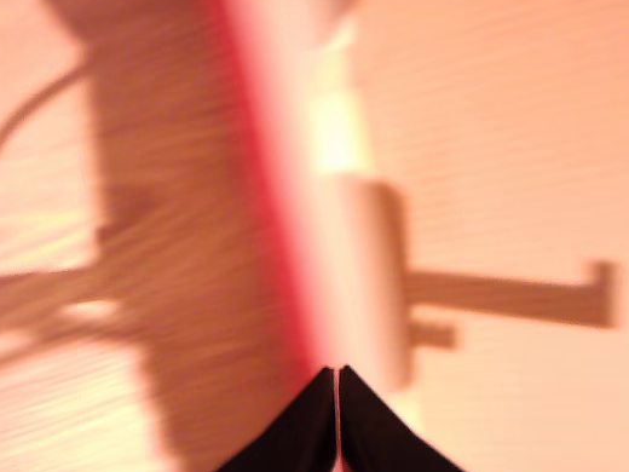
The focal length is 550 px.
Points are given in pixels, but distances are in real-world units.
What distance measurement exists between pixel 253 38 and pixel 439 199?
8.3 centimetres

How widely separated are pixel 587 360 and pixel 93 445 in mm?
177

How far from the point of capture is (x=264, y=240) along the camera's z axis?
0.186m

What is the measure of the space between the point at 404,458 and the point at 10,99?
6.39 inches

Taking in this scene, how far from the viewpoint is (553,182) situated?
0.649 ft

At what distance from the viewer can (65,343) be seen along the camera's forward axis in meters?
0.179

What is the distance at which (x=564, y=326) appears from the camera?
199 mm

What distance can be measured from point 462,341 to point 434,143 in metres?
0.071

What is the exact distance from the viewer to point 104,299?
180mm

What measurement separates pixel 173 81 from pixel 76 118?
33mm

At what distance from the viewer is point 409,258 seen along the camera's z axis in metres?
0.192

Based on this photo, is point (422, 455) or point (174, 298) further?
point (174, 298)

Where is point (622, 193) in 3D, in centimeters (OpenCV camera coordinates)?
(11.3, -1.6, 20.1)

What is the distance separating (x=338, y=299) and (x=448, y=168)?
60 millimetres

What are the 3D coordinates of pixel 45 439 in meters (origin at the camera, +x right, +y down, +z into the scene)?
(-0.088, 0.067, 0.179)

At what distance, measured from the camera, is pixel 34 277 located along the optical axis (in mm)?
178

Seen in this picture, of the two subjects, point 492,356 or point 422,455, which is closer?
point 422,455

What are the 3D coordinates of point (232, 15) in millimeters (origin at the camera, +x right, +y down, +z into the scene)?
(-27, -72, 184)

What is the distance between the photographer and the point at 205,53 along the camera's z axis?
0.183 metres

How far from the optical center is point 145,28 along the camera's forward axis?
0.594ft
